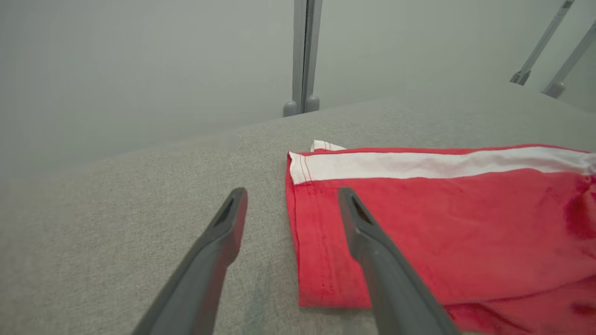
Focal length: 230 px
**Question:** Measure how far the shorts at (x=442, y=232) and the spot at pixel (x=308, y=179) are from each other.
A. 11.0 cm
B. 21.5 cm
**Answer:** A

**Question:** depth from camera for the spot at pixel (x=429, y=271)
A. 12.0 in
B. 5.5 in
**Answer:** B

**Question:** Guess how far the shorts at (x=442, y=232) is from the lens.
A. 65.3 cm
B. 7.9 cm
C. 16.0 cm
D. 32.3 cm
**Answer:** C

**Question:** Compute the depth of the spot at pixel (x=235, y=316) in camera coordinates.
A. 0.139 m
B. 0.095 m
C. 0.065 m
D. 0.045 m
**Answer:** A

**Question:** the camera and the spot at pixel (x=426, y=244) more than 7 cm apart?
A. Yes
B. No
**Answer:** A

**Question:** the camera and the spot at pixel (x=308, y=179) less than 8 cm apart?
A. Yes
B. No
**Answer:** B

